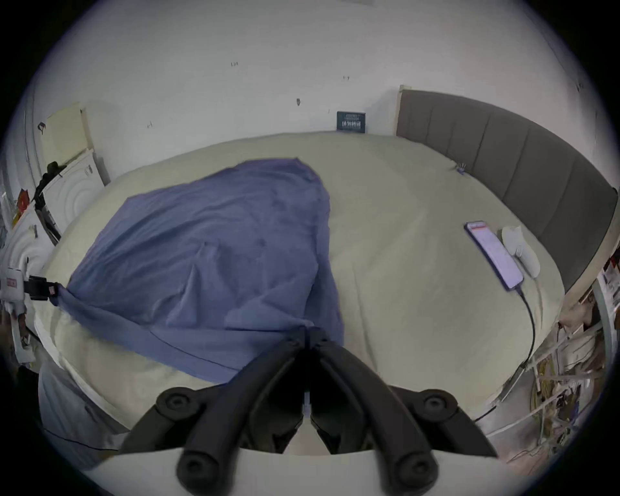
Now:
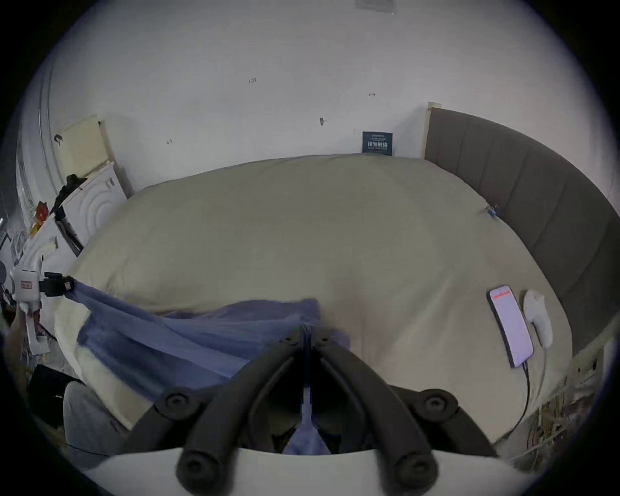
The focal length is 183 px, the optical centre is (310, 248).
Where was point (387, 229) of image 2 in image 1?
[358, 177]
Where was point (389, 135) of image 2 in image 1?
[362, 114]
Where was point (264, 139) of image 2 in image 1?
[241, 120]
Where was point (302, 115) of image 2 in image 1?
[278, 96]
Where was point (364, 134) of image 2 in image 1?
[338, 114]
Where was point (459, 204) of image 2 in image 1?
[431, 165]
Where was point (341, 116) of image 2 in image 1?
[317, 97]
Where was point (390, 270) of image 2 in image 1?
[361, 205]
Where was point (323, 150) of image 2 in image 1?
[298, 130]
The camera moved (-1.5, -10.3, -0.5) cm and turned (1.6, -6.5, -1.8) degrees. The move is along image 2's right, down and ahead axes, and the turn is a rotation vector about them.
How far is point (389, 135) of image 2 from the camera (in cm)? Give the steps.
Same point in image 1: (362, 114)
Lens distortion: too large to triangulate
Estimated depth ~ 84.6 cm
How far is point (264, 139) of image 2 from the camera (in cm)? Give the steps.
Same point in image 1: (241, 120)
Lens distortion: too large to triangulate
Estimated depth ~ 89.1 cm
